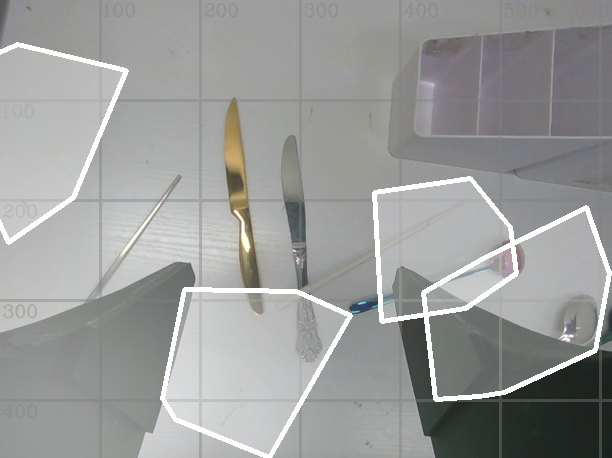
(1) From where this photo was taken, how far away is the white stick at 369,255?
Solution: 38.8 centimeters
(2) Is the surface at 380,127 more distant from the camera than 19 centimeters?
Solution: Yes
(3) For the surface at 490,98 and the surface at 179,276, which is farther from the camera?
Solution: The surface at 490,98
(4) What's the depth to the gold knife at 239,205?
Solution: 37.2 centimeters
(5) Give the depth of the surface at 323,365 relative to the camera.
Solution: 37.5 centimeters
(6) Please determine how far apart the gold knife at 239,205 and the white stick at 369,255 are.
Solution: 14.0 centimeters
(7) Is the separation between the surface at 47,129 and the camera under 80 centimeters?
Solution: Yes
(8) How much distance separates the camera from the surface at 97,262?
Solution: 35.2 centimeters
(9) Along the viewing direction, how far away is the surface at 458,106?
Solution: 35.0 centimeters
